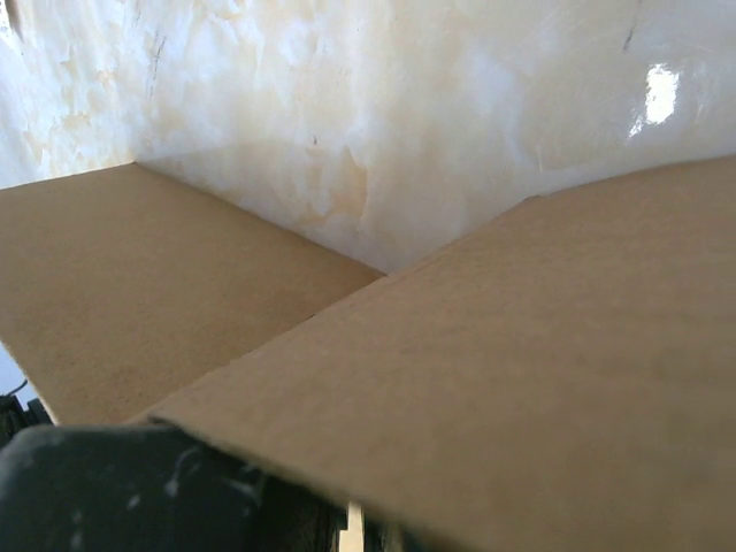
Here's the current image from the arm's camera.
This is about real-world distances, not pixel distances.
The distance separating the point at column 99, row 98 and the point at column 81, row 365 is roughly 198 millimetres.
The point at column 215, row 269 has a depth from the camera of 138 millimetres.
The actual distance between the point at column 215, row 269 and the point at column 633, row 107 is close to 114 millimetres.
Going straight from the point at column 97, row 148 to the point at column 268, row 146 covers 171 millimetres.
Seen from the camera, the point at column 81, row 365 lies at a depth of 98 millimetres.
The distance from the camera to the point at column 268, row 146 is 156 millimetres.
